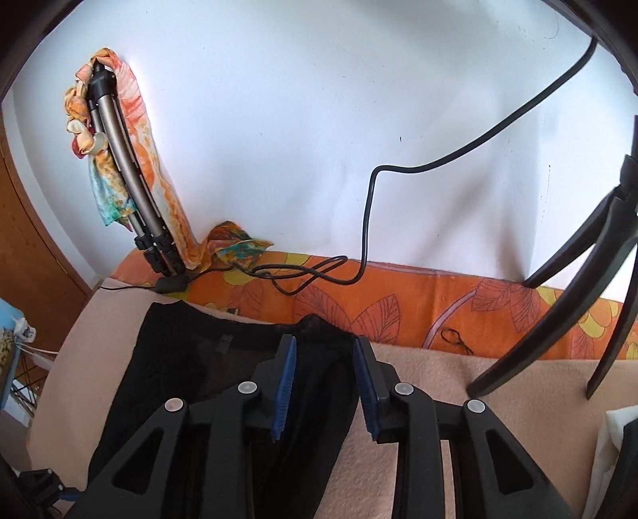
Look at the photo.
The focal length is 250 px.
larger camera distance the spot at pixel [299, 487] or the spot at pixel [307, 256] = spot at pixel [307, 256]
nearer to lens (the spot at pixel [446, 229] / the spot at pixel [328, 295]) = spot at pixel [446, 229]
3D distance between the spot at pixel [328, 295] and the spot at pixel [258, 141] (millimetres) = 151
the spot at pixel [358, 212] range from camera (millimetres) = 203
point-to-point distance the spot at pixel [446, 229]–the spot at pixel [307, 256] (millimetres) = 148
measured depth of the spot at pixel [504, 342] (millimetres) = 154
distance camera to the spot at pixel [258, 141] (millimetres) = 178
